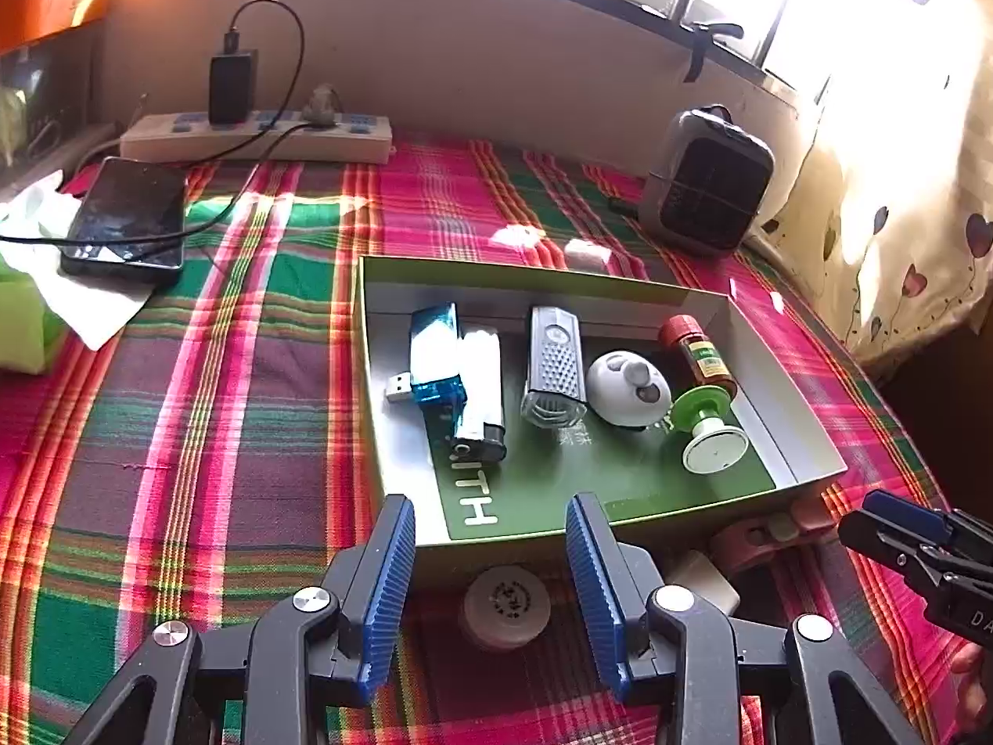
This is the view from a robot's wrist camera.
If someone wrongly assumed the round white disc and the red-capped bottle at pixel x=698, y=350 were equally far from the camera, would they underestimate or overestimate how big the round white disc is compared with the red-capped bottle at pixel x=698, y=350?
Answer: overestimate
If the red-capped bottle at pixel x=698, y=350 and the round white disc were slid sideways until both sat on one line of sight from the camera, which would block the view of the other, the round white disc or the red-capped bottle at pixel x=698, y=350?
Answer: the round white disc
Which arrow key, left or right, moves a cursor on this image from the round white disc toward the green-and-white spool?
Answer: right
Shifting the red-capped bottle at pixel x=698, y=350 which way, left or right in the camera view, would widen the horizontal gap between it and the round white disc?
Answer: right
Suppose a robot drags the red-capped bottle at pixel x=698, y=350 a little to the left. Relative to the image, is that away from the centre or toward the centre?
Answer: toward the centre
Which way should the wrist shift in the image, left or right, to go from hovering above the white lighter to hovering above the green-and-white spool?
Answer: right
